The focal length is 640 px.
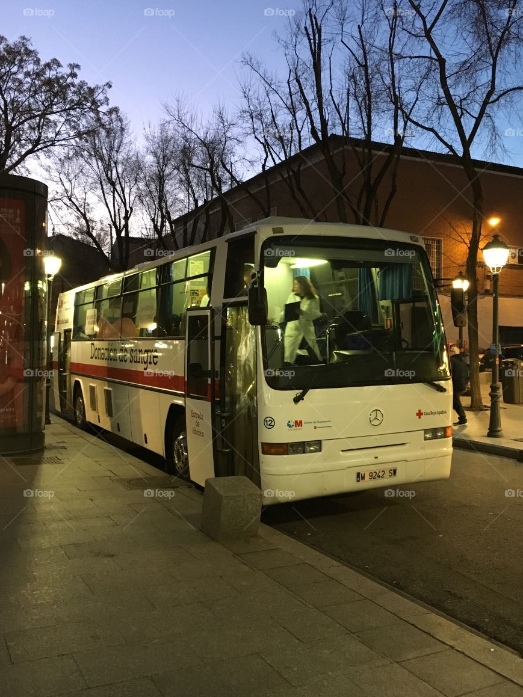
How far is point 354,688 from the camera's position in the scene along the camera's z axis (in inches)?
142

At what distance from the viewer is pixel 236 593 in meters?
4.98

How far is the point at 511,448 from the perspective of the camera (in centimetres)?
1180

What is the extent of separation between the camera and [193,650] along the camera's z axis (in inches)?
158

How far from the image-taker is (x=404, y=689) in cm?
361

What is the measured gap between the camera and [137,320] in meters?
10.9

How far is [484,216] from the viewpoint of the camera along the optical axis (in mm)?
32876

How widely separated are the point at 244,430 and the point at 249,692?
3770 mm

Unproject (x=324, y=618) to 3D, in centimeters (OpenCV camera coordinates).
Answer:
(44, 189, 455)

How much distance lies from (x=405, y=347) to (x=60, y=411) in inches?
515

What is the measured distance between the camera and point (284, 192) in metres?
30.6

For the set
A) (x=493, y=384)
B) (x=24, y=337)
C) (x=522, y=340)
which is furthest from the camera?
(x=522, y=340)

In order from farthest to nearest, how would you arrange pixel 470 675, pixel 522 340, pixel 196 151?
1. pixel 522 340
2. pixel 196 151
3. pixel 470 675

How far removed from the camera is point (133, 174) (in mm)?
32394

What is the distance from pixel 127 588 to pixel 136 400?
584 centimetres

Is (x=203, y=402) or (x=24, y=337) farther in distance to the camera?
(x=24, y=337)

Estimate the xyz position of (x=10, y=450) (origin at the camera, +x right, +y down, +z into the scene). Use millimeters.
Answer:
(-4082, 1653, 10562)

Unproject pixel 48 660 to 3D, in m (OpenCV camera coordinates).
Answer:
(-1.27, 1.86, 3.89)

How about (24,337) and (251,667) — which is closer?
(251,667)

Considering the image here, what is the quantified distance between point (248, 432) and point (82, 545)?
2042 millimetres

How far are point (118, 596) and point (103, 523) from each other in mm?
2072

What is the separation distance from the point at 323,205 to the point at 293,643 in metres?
25.5

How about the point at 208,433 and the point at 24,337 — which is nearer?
the point at 208,433
